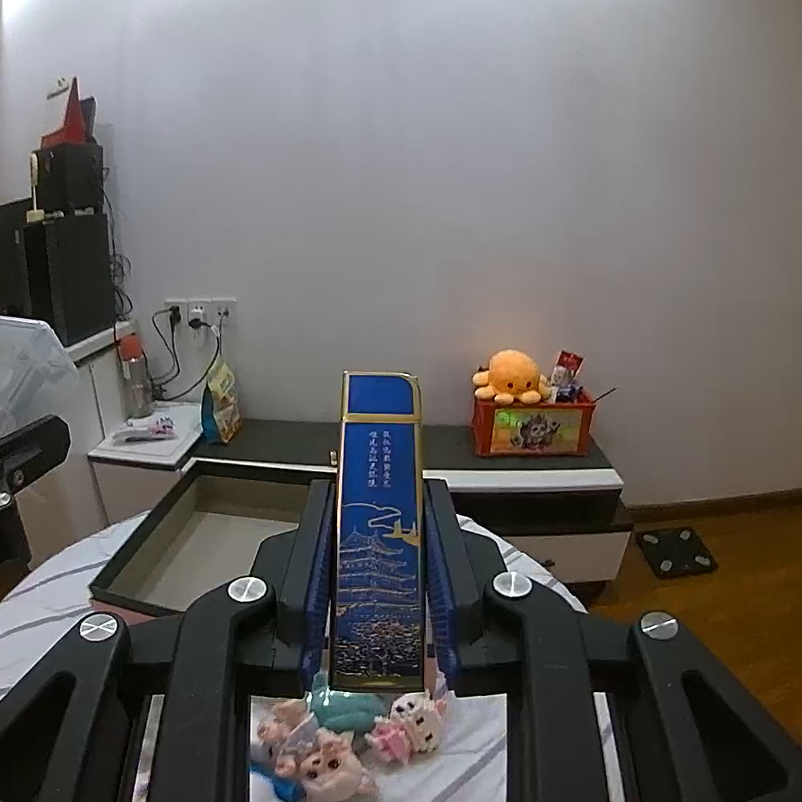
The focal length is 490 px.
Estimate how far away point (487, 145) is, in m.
1.27
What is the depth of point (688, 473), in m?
1.54
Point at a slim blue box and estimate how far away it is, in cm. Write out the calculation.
Pixel: (377, 577)
Edges: (336, 531), (422, 533)
Span in the image = sqrt((422 - 336)^2 + (533 - 531)^2) = 86 px
True span ≈ 1.8 cm
Distance from the camera = focal length * true span / span in the image = 490 * 1.8 / 86 = 10.3 cm
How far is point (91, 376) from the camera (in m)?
1.25
